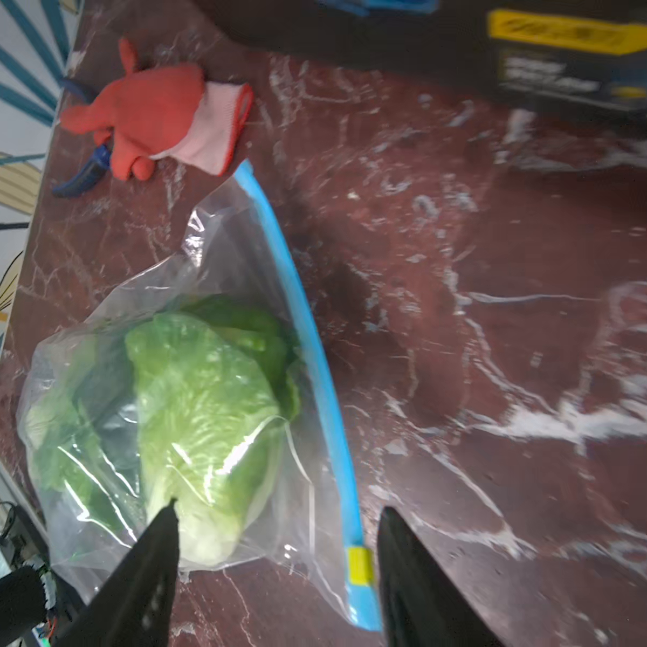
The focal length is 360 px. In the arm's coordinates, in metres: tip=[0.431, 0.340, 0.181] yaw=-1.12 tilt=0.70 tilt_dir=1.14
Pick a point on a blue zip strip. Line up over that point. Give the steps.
Blue zip strip: at (364, 612)
Going straight down, the gripper lands at: (394, 415)
Error right in the image: about 0.001 m
Error up in the image: about -0.069 m
Image right, in the arm's axes = (cos(yaw), sin(yaw)) = (cos(-1.12), sin(-1.12)) = (0.436, -0.900)
Image up, in the arm's axes = (-sin(yaw), cos(yaw)) = (0.900, 0.436)
Move = error right * image right + error up * image up = 0.001 * (0.436, -0.900) + (-0.069) * (0.900, 0.436) = (-0.062, -0.031) m
New position = tip + move = (0.431, 0.340) + (-0.062, -0.031) = (0.369, 0.309) m
Length of the move = sqrt((-0.062)^2 + (-0.031)^2) = 0.069 m
Lined up before moving (within 0.02 m)? 0.069 >= 0.02, so no
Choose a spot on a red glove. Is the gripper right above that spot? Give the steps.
Red glove: at (177, 115)
Going straight down, the gripper lands at: (394, 415)
Error right in the image: about -0.169 m
Error up in the image: about 0.221 m
Image right, in the arm's axes = (cos(yaw), sin(yaw)) = (cos(-1.12), sin(-1.12)) = (0.436, -0.900)
Image up, in the arm's axes = (-sin(yaw), cos(yaw)) = (0.900, 0.436)
Move = error right * image right + error up * image up = -0.169 * (0.436, -0.900) + 0.221 * (0.900, 0.436) = (0.125, 0.248) m
New position = tip + move = (0.431, 0.340) + (0.125, 0.248) = (0.556, 0.588) m
Length of the move = sqrt(0.125^2 + 0.248^2) = 0.278 m
Lined up (within 0.02 m)? 0.278 >= 0.02, so no
